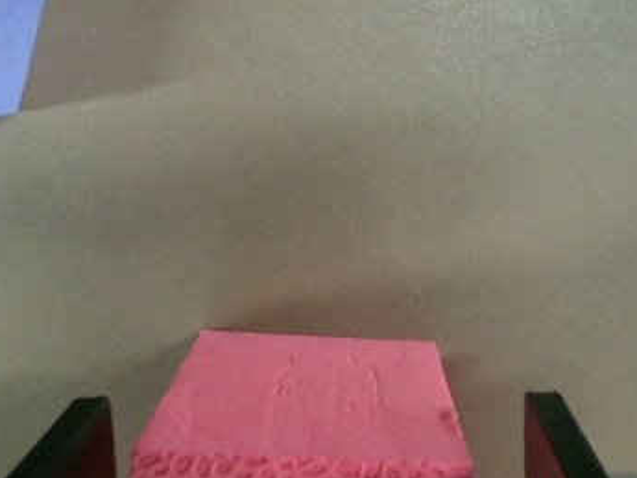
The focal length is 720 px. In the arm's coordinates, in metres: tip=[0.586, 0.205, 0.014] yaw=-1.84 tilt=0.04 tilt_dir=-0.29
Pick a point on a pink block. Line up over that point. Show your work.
Pink block: pixel (301, 460)
Spot straight below the gripper: (319, 408)
Offset right in the picture ~ -0.001 m
Offset up in the picture ~ 0.010 m (measured in the arm's xy plane; from this camera angle, the point appears below the landing spot)
Picture right, in the arm's axes = (cos(yaw), sin(yaw)) = (cos(-1.84), sin(-1.84)) = (-0.266, -0.964)
Picture up, in the arm's axes = (-sin(yaw), cos(yaw)) = (0.964, -0.266)
Move = offset right * picture right + offset up * picture up = -0.001 * (-0.266, -0.964) + 0.010 * (0.964, -0.266) = (0.010, -0.002) m
Target = tip + move = (0.586, 0.205) + (0.010, -0.002) = (0.596, 0.203) m
Distance to move = sqrt(0.010**2 + (-0.002)**2) = 0.010 m
Lined up before the move (within 0.02 m)? 0.010 < 0.02, so yes
